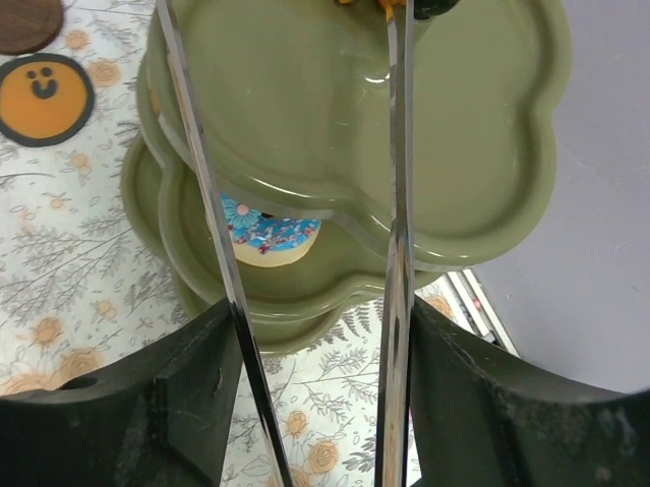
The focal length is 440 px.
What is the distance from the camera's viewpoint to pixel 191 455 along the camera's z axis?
89mm

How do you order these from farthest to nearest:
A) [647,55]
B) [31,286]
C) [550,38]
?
1. [31,286]
2. [647,55]
3. [550,38]

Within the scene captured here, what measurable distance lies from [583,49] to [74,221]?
41.9 cm

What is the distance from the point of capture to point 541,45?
22.3 centimetres

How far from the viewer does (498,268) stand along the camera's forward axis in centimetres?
49.6

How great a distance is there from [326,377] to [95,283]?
218 mm

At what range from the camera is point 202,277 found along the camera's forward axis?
9.90 inches

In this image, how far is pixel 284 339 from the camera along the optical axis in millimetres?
391

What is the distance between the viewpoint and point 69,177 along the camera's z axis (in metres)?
0.377

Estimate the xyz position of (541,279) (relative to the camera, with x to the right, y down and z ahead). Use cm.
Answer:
(22.1, 3.6, 44.8)

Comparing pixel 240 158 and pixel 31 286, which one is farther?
pixel 31 286

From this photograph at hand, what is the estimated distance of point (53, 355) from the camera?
34.6 centimetres

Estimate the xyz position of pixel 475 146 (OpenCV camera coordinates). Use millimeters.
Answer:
(68, -44, 200)

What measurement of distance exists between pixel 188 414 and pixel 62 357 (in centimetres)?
32.3

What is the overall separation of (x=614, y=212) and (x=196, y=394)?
1.211 feet

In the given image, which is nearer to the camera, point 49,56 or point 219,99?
point 219,99

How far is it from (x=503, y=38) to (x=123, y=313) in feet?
1.113

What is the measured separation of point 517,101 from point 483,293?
0.359 metres

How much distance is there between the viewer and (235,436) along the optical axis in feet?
1.224

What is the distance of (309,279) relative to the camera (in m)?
0.273

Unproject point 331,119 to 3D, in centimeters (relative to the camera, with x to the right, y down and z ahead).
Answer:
(0.2, -5.0, 17.8)

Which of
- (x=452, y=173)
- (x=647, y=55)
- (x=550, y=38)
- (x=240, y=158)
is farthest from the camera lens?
(x=647, y=55)

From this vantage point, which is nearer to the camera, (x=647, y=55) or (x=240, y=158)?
(x=240, y=158)
